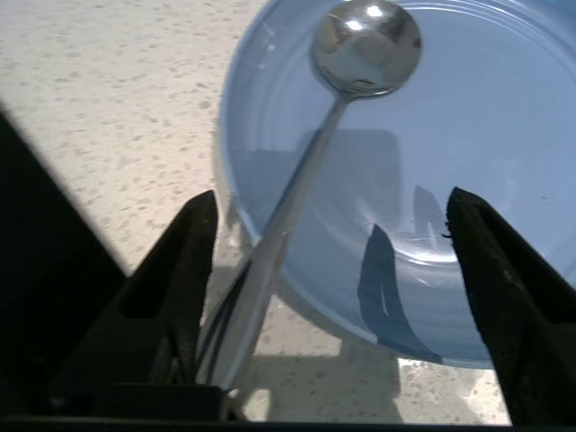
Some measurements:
Depth estimate for the pale blue round ceramic plate at (511,149), please.
[a] 0.057 metres [b] 0.097 metres [c] 0.033 metres [d] 0.166 metres
d
Depth estimate for point (444,270), please.
[a] 0.154 metres [b] 0.303 metres
a
Depth estimate for the slim silver metal spoon at (300,180), please.
[a] 0.745 metres [b] 0.342 metres [c] 0.072 metres [d] 0.157 metres
d
Depth estimate for point (572,224), please.
[a] 0.341 metres [b] 0.158 metres
b
Depth estimate for point (313,176), please.
[a] 0.160 metres [b] 0.268 metres
a
Depth estimate for point (339,134), please.
[a] 0.168 metres [b] 0.235 metres
a
